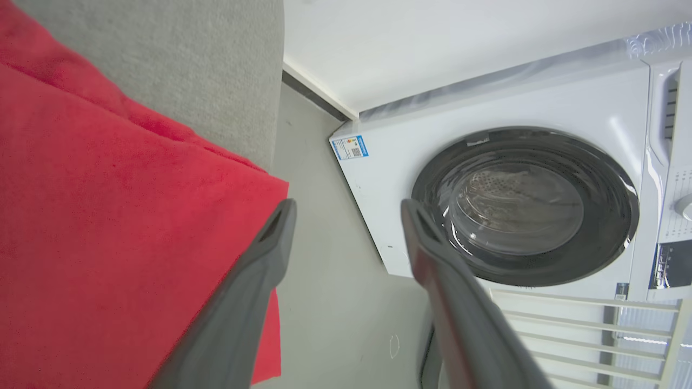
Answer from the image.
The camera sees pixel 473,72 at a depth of 59.5cm.
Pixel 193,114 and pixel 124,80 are 3.8cm apart.
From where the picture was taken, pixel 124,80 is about 13.5cm away.
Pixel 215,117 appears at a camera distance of 18.0cm.
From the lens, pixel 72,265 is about 11.4cm away.
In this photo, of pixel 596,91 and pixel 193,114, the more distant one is pixel 596,91.
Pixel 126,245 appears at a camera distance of 13.2cm.
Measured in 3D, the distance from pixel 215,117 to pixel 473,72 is 60.4cm.
